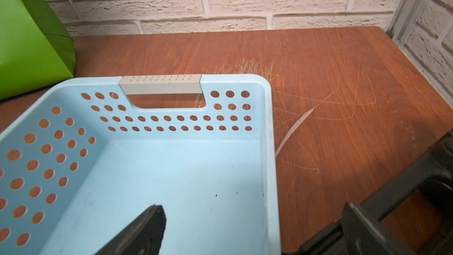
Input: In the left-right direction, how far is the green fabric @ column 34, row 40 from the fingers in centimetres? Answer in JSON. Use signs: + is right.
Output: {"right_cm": -32.2}
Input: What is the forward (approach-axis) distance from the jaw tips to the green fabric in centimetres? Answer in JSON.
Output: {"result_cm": 21.8}
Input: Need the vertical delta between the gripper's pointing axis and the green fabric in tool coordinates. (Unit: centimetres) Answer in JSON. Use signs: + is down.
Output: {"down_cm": -5.0}
